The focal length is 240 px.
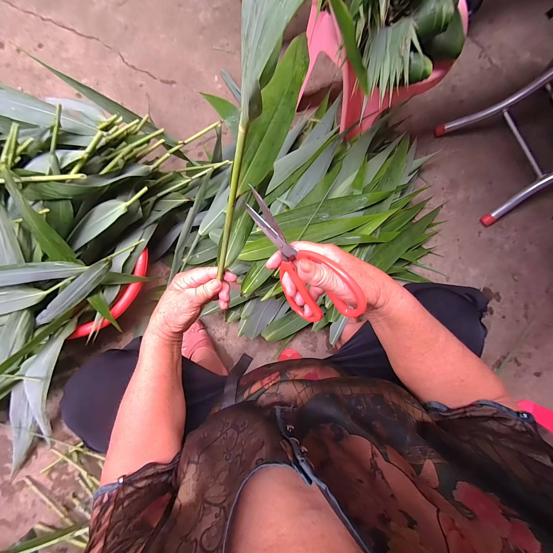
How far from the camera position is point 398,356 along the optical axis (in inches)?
11.77

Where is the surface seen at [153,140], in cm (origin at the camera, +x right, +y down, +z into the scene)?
(-33.0, -36.4, 63.9)

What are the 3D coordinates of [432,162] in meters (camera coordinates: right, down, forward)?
(0.557, -0.406, 0.848)

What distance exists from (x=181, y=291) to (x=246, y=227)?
134 millimetres

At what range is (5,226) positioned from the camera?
1.713 ft

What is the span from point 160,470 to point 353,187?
0.733m

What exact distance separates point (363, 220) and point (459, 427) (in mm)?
543

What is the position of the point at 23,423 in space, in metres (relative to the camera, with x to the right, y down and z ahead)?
(-0.735, 0.427, 0.691)

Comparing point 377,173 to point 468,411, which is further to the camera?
point 377,173

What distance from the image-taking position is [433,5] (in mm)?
442

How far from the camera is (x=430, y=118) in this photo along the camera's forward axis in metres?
0.871

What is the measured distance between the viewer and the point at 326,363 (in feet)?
1.372

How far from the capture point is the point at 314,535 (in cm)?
16.0

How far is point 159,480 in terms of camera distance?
0.938 ft

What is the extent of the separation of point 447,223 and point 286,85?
2.519ft

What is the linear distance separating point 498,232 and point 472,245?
0.372 ft

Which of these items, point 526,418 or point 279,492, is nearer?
point 279,492

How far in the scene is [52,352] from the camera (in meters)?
0.603

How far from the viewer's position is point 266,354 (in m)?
0.770

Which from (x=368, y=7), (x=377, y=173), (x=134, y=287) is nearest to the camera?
(x=368, y=7)

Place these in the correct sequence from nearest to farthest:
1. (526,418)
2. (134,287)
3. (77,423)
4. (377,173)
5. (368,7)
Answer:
(526,418)
(77,423)
(368,7)
(134,287)
(377,173)

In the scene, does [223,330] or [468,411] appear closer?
[468,411]

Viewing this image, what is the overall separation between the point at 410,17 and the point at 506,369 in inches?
39.89
